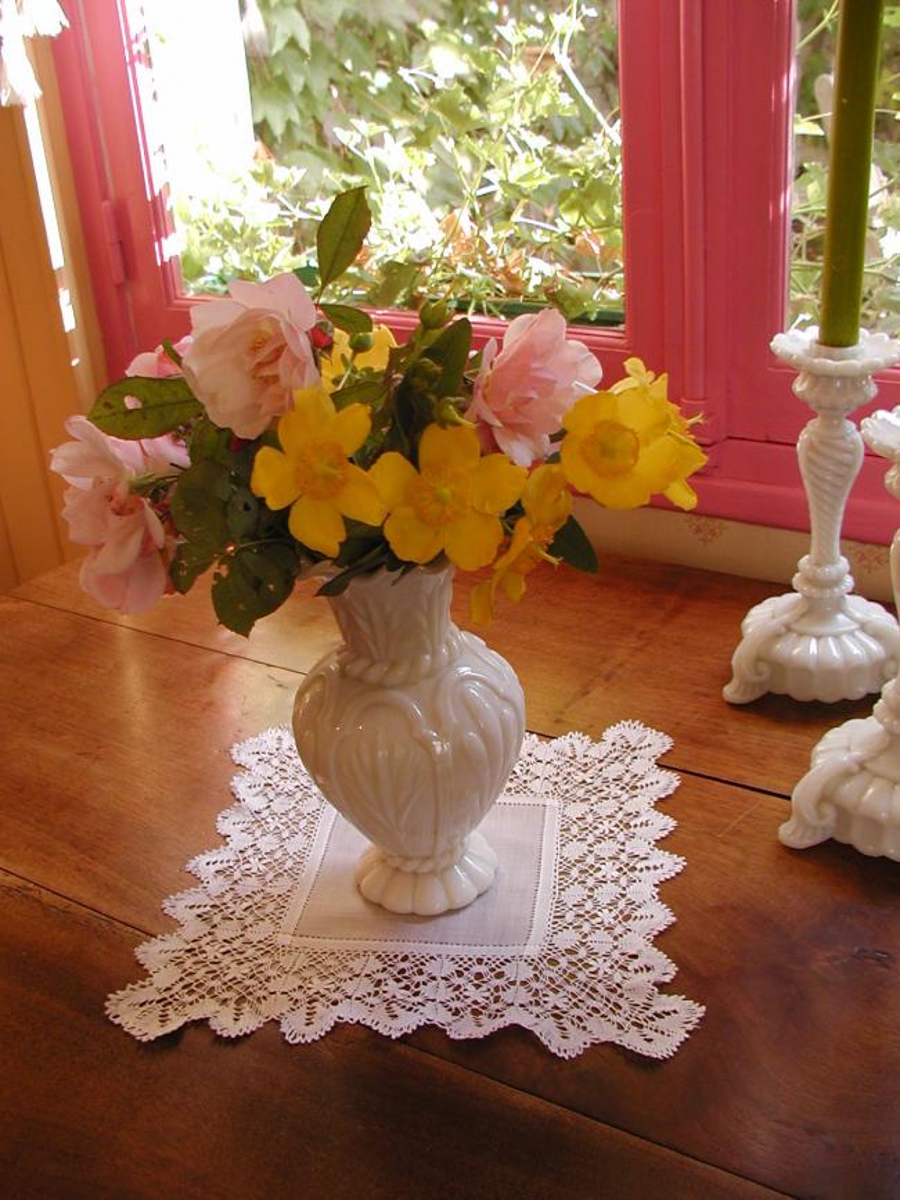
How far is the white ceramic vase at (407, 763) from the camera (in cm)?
88.2
